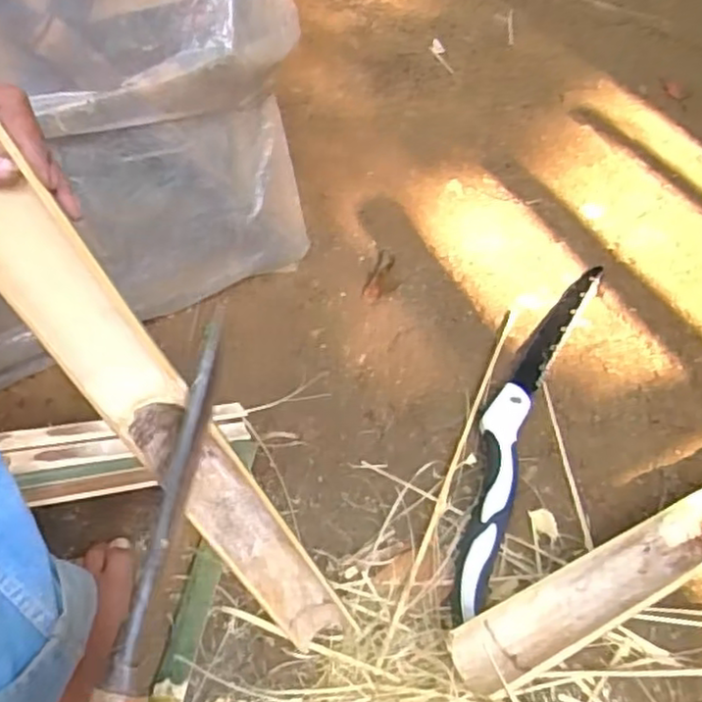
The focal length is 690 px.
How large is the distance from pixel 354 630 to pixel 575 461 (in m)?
0.314

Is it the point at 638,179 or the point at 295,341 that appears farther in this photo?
the point at 638,179

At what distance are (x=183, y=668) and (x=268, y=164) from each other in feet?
1.871

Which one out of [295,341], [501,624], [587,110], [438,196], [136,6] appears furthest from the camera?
[587,110]

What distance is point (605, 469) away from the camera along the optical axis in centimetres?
76.6

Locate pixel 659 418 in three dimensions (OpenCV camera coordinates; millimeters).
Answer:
(363, 79, 815)

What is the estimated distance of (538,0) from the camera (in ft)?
5.422

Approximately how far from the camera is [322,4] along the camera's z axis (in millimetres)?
1647

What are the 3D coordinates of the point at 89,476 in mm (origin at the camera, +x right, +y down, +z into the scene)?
(-263, 126, 697)

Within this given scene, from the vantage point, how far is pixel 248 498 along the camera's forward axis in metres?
0.533

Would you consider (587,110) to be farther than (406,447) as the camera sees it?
Yes

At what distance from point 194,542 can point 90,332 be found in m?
0.342

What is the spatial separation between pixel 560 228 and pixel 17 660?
2.924 feet

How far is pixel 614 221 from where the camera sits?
105.6 centimetres

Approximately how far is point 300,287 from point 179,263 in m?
0.185

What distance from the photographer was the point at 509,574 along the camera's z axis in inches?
26.69

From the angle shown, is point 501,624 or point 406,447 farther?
point 406,447

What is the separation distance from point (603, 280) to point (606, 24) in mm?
885

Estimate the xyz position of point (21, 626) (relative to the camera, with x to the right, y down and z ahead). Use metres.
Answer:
(-0.239, 0.199, 0.502)

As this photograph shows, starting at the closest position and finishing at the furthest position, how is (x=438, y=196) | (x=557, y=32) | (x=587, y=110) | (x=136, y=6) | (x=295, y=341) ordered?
(x=136, y=6) < (x=295, y=341) < (x=438, y=196) < (x=587, y=110) < (x=557, y=32)

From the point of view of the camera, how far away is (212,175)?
0.816 meters

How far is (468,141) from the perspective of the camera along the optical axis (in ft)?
3.990

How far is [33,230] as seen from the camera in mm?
388
